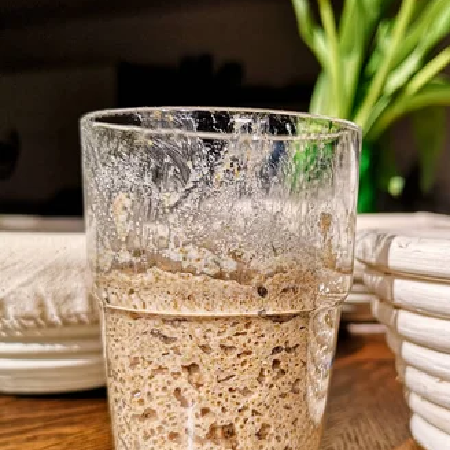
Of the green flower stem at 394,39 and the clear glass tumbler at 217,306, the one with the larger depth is the green flower stem.
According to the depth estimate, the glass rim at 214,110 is 10.3 inches from the camera.
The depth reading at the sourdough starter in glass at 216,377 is 9.7 inches.
